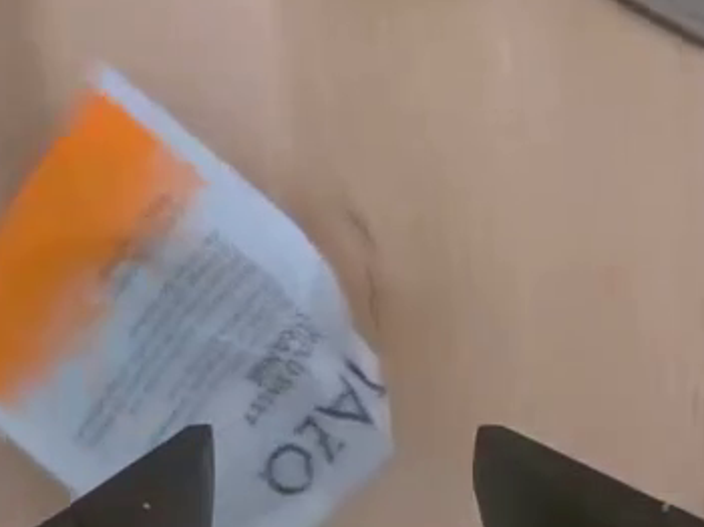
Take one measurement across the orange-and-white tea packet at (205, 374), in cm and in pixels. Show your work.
True size ~ 8.4 cm
Opposite edges: (4, 210), (348, 492)
Size in pixels = sqrt((348 - 4)**2 + (492 - 210)**2) = 445 px
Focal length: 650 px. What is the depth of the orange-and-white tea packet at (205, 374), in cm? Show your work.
Depth = focal length * true size / size in pixels = 650 * 8.4 / 445 = 12.3 cm
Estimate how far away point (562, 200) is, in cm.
12.7
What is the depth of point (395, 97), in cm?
12.1
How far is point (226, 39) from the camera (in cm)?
11.6
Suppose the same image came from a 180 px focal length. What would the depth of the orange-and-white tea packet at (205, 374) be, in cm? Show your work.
Depth = focal length * true size / size in pixels = 180 * 8.4 / 445 = 3.4 cm
